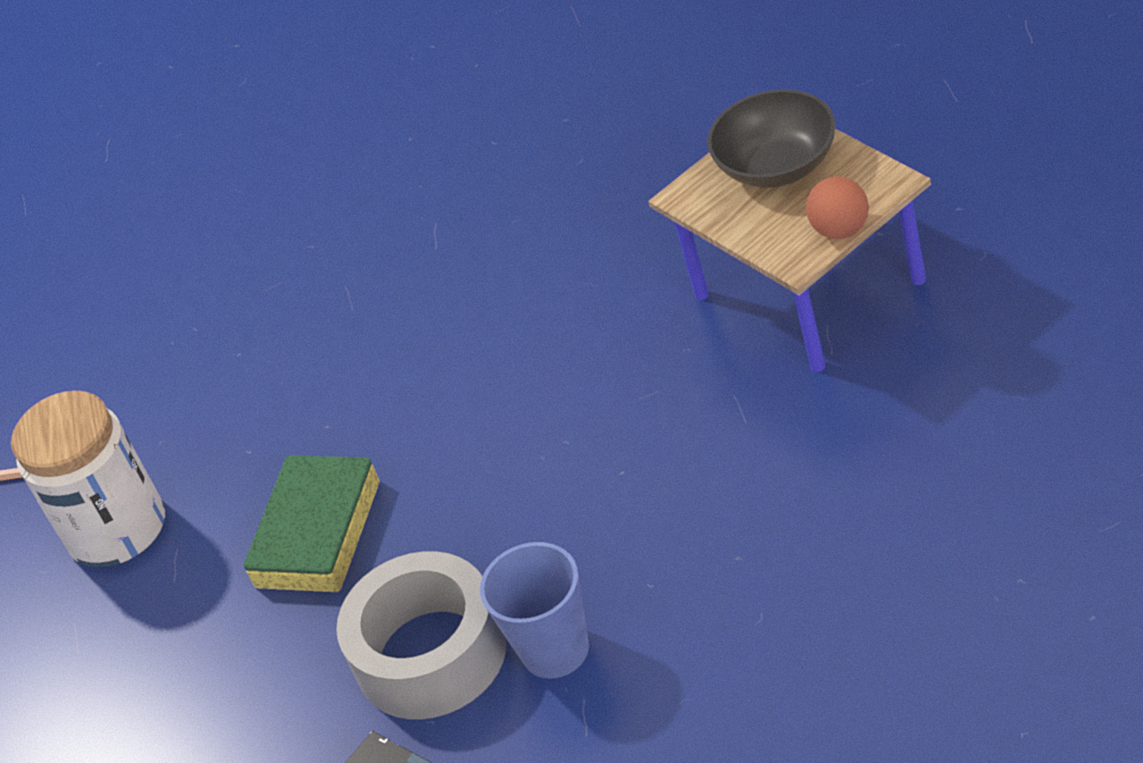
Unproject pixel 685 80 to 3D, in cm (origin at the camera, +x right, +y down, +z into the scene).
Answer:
(9.8, -25.8, 208.1)

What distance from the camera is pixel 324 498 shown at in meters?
1.806

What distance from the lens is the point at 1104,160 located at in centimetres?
189.7

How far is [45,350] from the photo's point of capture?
6.673ft

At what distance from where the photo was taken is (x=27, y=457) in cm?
177.1

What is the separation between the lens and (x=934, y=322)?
5.975 feet

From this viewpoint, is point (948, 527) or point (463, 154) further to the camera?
point (463, 154)

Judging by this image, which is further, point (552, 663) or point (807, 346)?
point (807, 346)

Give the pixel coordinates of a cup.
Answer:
(534, 594)

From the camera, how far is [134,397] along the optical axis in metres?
1.970

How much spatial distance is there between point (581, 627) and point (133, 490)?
1.244 ft

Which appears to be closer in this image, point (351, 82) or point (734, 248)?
point (734, 248)

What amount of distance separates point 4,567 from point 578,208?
0.544m

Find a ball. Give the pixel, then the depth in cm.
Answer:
(837, 207), 172.1 cm

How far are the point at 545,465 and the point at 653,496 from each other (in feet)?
0.307

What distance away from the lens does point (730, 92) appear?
2.056 m

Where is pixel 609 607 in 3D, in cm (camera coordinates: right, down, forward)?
(2.7, 15.9, 170.8)

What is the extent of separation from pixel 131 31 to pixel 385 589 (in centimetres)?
83.0

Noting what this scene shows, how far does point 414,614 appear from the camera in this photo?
1.740m
